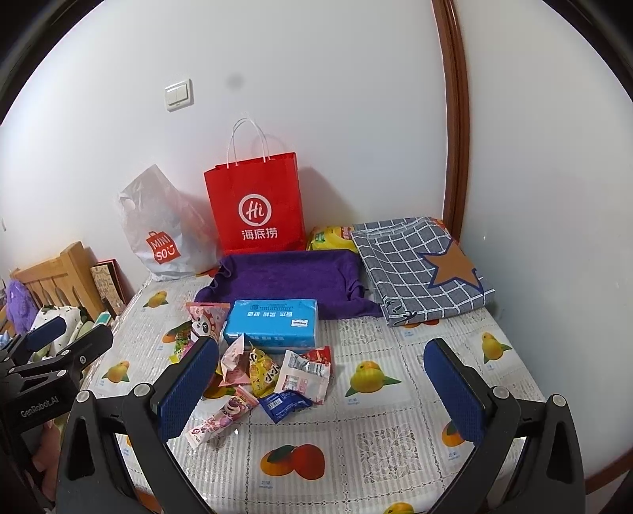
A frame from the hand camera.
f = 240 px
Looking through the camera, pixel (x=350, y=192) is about 69cm away.
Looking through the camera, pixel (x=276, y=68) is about 48cm away.
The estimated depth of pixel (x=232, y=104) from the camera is 52cm.
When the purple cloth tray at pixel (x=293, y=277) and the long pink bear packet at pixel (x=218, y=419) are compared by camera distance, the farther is the purple cloth tray.
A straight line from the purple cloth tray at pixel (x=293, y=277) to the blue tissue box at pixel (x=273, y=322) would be 22cm long.
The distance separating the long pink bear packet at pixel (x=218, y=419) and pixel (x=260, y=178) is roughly 49cm.
